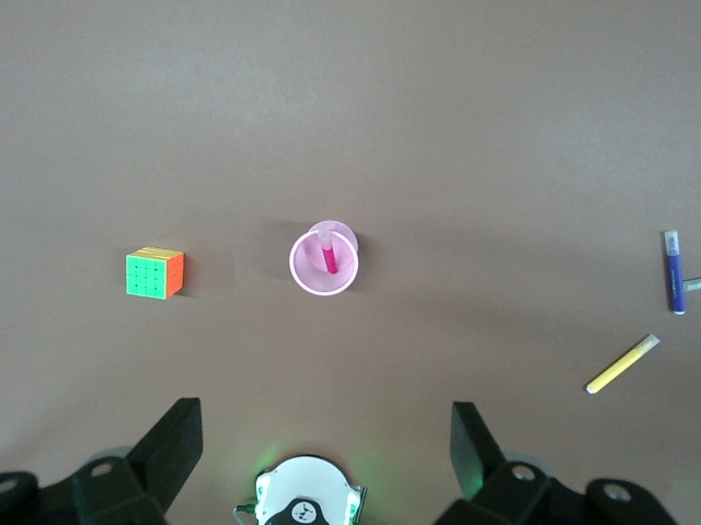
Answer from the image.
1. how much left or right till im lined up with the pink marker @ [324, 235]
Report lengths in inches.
I'd say 1.2 in left.
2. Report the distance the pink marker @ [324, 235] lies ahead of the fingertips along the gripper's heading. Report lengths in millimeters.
428 mm from the fingertips.
